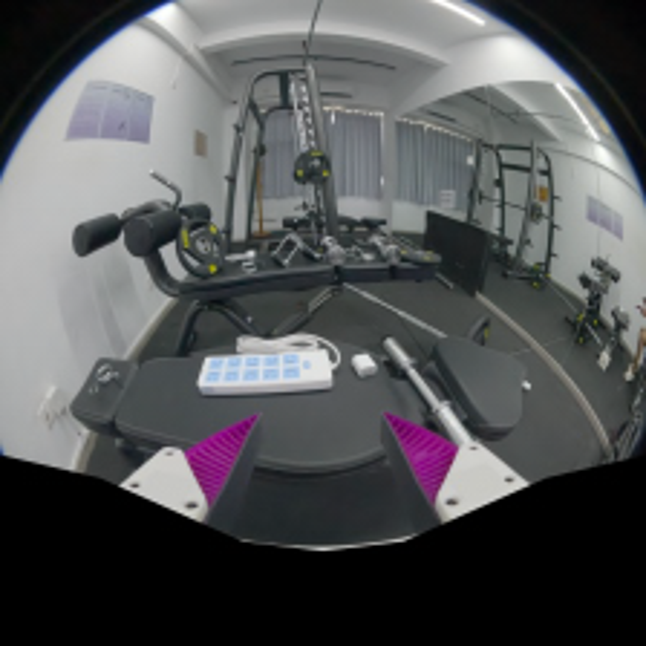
Question: The spot at (289, 312) or the spot at (497, 425), which one's closer?
Answer: the spot at (497, 425)

Question: Distance of the spot at (338, 416) relative to the spot at (497, 425) in cm? Roughly is fine. Don't use digits.
Answer: thirty-six centimetres

Question: Depth to the spot at (338, 416), please. (in cm) Roughly is fine. Don't use digits.
Answer: forty-seven centimetres

Question: Has the spot at (111, 275) got more than 200 centimetres of space between it and the camera? Write 1 for yes and 0 for no.
Answer: 0

